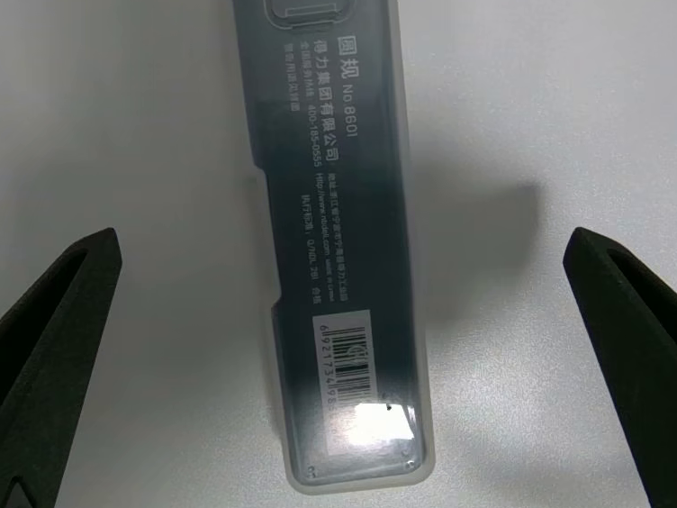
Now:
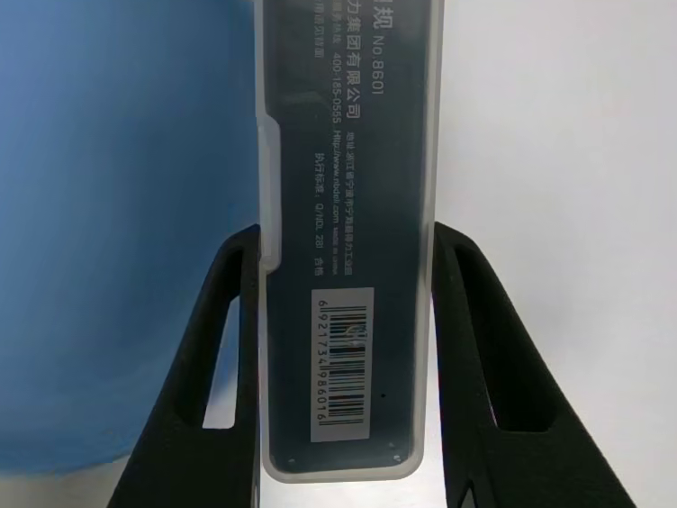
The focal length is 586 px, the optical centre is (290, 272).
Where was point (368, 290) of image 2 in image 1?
moved
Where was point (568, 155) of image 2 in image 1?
[94, 159]
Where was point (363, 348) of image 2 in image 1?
moved
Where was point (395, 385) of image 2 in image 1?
moved
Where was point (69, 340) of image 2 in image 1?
out of view
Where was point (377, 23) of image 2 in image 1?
moved
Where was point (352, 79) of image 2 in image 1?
moved
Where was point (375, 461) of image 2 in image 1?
moved
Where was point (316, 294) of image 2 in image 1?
moved
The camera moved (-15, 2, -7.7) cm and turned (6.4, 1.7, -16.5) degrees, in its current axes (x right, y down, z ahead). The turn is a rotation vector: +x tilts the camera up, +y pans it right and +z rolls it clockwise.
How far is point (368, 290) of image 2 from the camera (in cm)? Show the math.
In image 1: it moved, so can't triangulate
Depth ≈ 11.9 cm
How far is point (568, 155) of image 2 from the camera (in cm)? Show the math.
In image 1: (94, 159)
Lens distortion: small
Without the rotation = (94, 159) rotated by (-6.4, -1.7, 16.5) degrees = (110, 172)
Shift in x = 110 - 568 = -458 px
Pixels from centre = 110 - 290 = -180 px
Depth = (focal length * move right - pixels from centre * move ahead) / shift = (586 * (-15) - (-180) * (-7.7)) / (-458) = (-8790 - 1386) / (-458) = -10176 / (-458) = 22.2 cm
